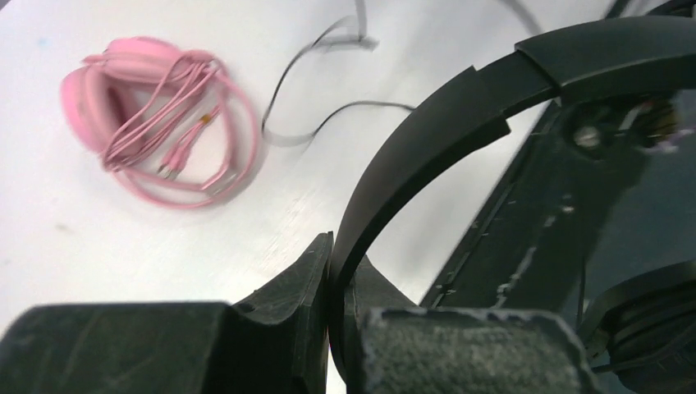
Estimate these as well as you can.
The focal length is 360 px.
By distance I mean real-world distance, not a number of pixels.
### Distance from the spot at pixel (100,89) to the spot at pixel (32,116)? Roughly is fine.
17 cm

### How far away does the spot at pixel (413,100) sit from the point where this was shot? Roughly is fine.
49 cm

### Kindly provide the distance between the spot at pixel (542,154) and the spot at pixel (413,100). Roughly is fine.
19 cm

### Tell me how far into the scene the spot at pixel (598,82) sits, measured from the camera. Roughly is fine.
6 cm

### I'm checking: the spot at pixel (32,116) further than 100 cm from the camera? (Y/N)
N

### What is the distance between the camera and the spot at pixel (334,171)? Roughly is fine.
47 cm

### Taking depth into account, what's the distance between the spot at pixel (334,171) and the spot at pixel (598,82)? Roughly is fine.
42 cm

